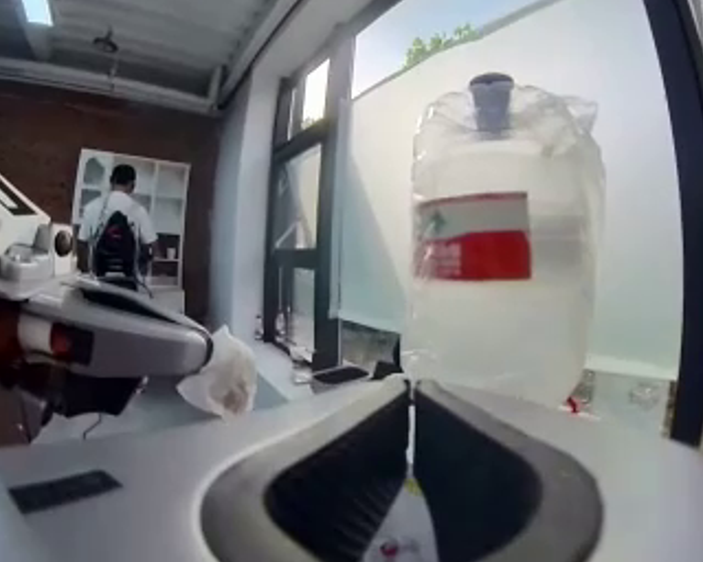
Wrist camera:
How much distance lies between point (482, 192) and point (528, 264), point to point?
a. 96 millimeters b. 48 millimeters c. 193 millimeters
a
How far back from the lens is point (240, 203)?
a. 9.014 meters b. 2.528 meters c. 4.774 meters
b
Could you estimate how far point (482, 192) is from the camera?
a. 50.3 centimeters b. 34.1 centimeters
b
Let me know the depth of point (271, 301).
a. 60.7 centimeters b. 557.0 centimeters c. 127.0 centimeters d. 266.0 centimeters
d
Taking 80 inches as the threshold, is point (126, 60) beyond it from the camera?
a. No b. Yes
b
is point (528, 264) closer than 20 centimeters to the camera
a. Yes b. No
b
